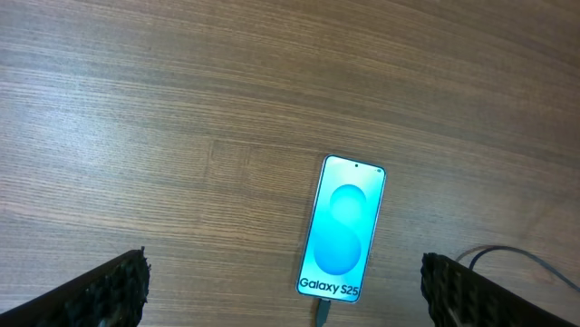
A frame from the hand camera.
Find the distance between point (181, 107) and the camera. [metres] 0.288m
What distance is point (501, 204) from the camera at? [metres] 0.355m
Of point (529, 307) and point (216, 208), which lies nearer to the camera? Point (529, 307)
